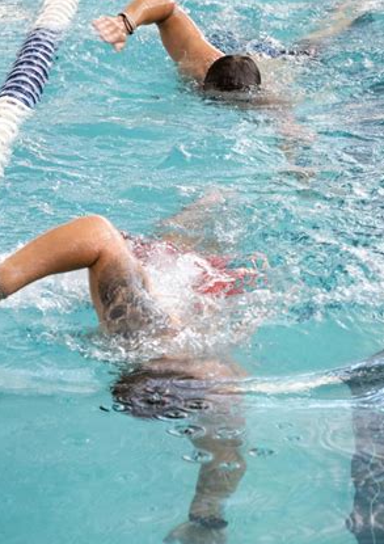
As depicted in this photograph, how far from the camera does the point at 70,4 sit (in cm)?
525

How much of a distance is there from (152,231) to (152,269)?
0.48m

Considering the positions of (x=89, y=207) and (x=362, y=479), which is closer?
(x=362, y=479)

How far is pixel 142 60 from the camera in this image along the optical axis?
195 inches

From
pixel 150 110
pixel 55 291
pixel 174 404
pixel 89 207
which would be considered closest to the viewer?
pixel 174 404

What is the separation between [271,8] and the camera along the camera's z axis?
575 cm

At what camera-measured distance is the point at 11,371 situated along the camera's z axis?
2722mm

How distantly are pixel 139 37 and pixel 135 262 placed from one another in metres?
2.87

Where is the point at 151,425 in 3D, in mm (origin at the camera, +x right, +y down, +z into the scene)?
(-95, 357, 2403)

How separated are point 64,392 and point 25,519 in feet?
1.62

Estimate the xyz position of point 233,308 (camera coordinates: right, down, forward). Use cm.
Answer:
(12, 10, 292)

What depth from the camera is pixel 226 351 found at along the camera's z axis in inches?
108

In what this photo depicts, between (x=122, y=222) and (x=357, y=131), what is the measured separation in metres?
1.20

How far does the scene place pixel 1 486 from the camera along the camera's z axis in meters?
2.22

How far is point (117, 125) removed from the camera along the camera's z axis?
4.30 meters

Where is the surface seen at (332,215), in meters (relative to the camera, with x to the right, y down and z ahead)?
(0.48, -0.19, 3.55)

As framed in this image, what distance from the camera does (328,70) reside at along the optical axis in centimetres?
486

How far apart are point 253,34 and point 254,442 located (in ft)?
11.3

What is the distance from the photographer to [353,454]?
2.24m

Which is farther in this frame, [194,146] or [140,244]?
[194,146]

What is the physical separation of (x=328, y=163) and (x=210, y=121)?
623 millimetres

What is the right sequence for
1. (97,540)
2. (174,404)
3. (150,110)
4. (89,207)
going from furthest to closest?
(150,110) → (89,207) → (174,404) → (97,540)
